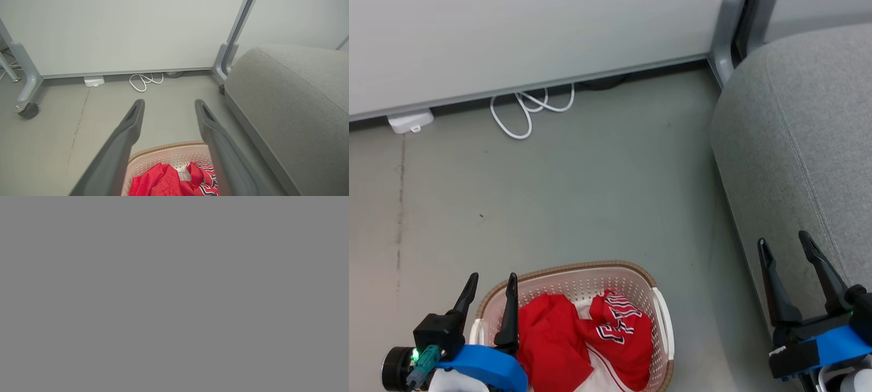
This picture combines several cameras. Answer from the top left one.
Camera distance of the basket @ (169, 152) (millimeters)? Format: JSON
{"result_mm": 369}
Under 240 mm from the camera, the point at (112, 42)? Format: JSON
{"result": false}
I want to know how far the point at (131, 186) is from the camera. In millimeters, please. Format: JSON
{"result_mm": 325}
